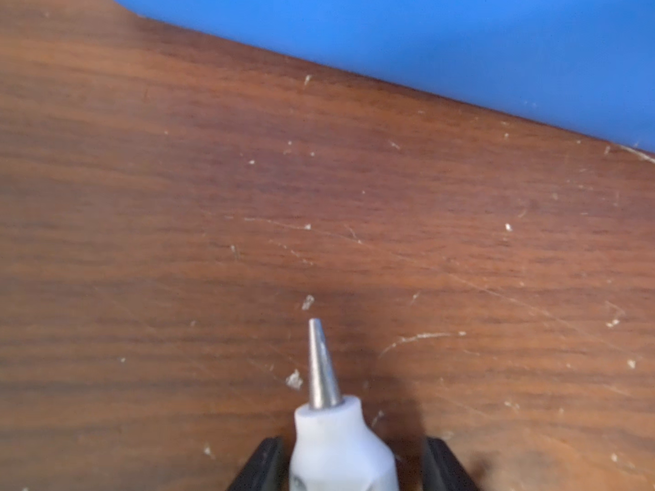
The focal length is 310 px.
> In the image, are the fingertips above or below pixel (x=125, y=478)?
In the image, the fingertips are above pixel (x=125, y=478).
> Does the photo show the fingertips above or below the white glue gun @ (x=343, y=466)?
In the photo, the fingertips are above the white glue gun @ (x=343, y=466).
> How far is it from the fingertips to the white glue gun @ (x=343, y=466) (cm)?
The fingertips are 1.9 cm from the white glue gun @ (x=343, y=466).
